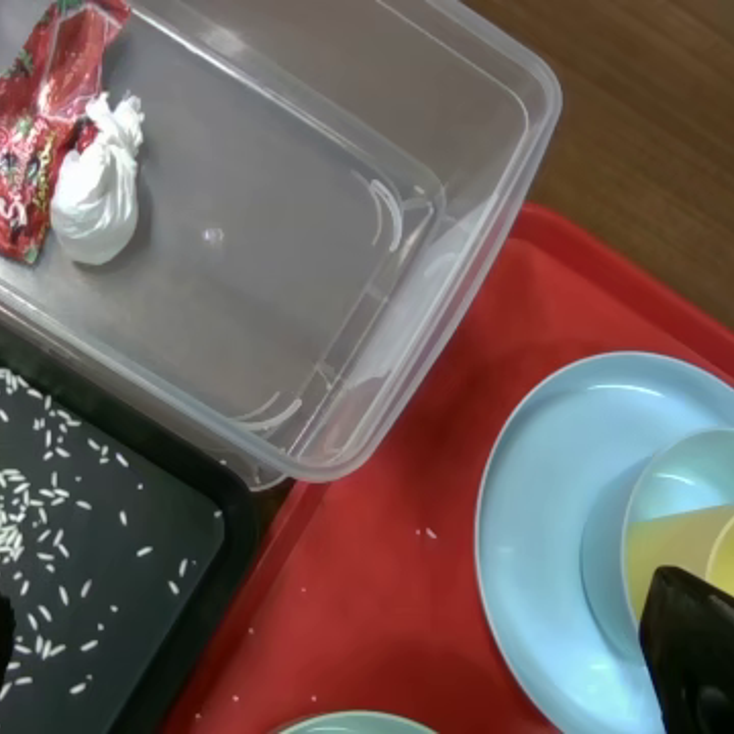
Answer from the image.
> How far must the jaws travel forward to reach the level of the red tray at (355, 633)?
13 centimeters.
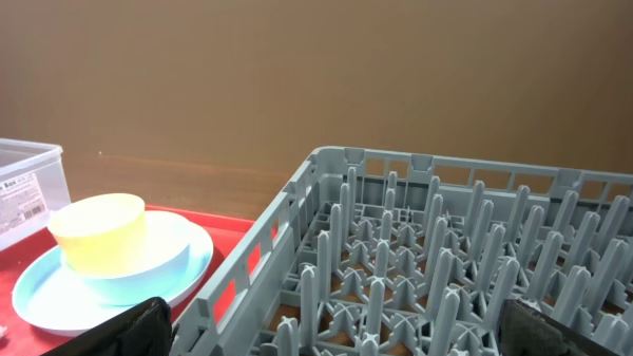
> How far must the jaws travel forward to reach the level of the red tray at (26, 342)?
14 centimeters.
